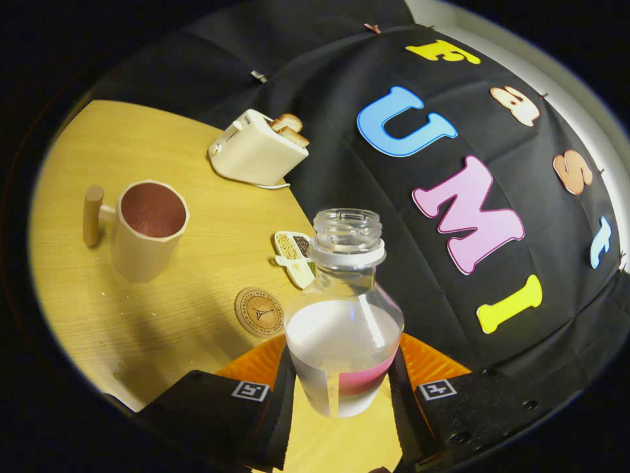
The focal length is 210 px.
<question>Tell me which of pixel (268, 144) and pixel (343, 136) is more distant from the lens.</question>
<answer>Pixel (343, 136)</answer>
<question>Depth of pixel (425, 150) from the viewer? Give it in mm. A rough figure will do.</question>
<answer>Around 592 millimetres</answer>
<question>Give me the depth of pixel (407, 339). Give it in mm. A rough figure will do.</question>
<answer>Around 108 millimetres</answer>
<question>What's the depth to pixel (497, 259)? Give it in mm. A rough figure will do.</question>
<answer>Around 517 millimetres</answer>
<question>As seen in the photo, which lies farther from the camera: pixel (374, 334) or pixel (172, 203)?</question>
<answer>Pixel (172, 203)</answer>
<question>Find the distance between pixel (407, 339) and pixel (172, 203). Give it in mm. A rough figure will do.</question>
<answer>Around 271 millimetres</answer>
